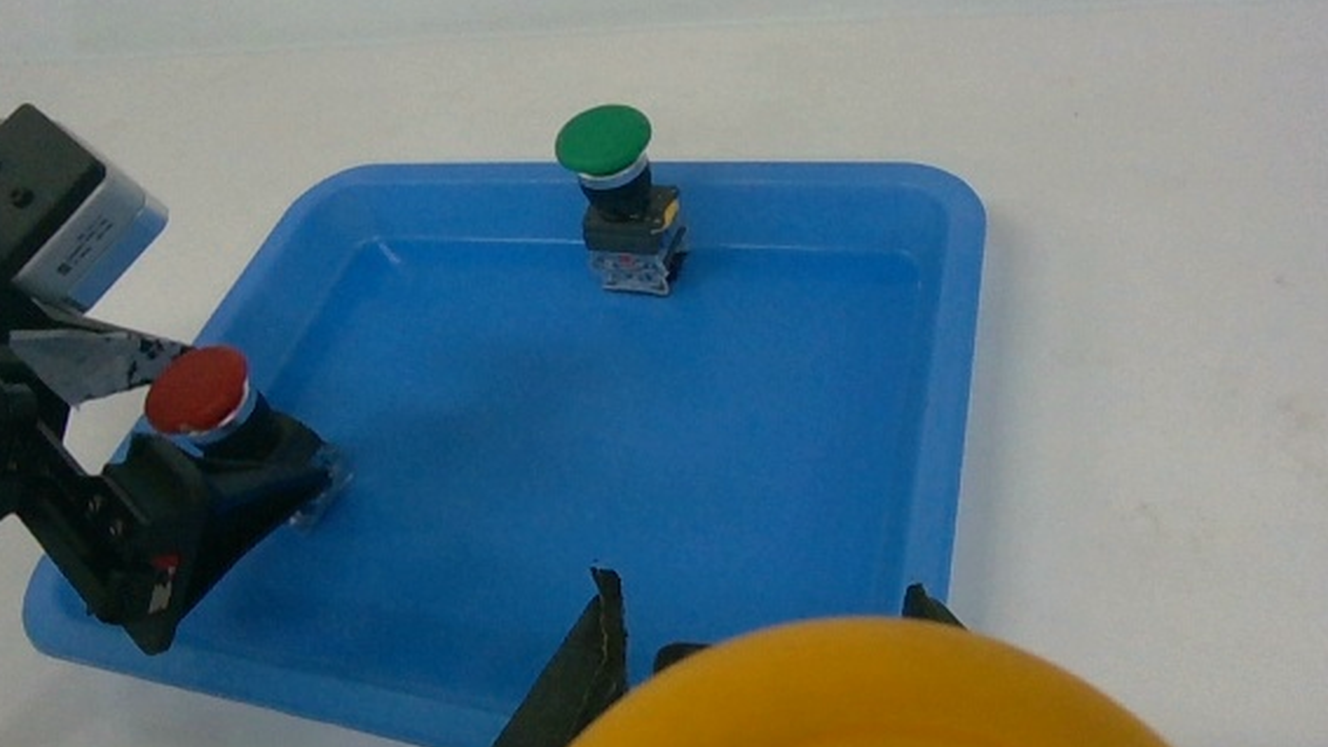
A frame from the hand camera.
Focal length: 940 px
the green-capped button - width ... 0.036 m
the red cap depth value ... 0.320 m
